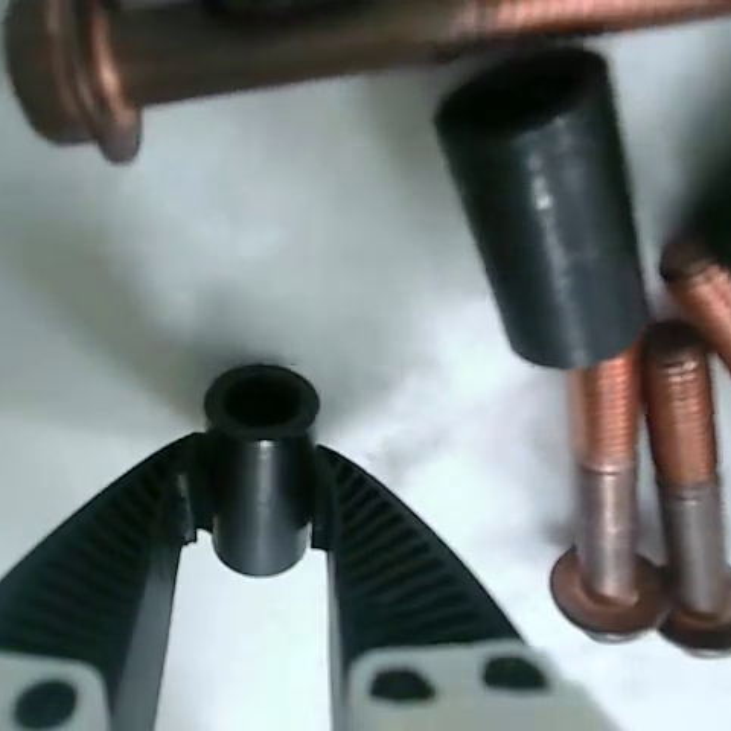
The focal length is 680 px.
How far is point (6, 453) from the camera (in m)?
0.13
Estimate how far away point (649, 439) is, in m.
0.11
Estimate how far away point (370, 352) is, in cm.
10.8
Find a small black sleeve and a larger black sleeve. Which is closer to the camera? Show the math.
Small black sleeve: at (262, 459), depth ≈ 10.7 cm
Larger black sleeve: at (544, 213), depth ≈ 7.4 cm
Compare the depths: 7.4 < 10.7
Answer: larger black sleeve
